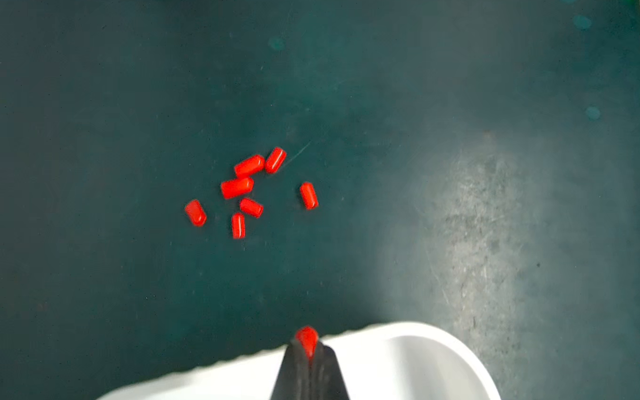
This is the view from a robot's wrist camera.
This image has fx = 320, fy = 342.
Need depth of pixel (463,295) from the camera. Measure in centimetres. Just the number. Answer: 24.8
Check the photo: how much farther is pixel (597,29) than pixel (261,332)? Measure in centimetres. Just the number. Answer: 6.1
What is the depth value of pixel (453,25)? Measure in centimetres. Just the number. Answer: 29.1
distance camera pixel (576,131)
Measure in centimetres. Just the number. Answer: 27.7
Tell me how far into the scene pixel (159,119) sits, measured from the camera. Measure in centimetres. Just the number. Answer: 26.1
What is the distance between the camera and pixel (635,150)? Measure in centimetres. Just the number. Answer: 27.7
